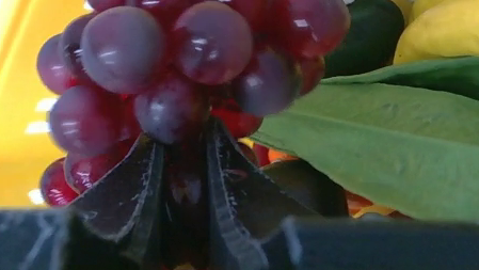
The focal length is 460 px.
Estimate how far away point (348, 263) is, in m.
0.030
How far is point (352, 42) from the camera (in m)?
0.262
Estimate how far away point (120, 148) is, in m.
0.129
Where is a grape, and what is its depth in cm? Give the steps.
Pixel: (187, 41)
Edges: (214, 1), (214, 84)
Span in the image = 84 - 1 = 83 px
Real span ≈ 2.1 cm
Distance from the camera = focal length × real span / span in the image = 460 × 2.1 / 83 = 11.6 cm
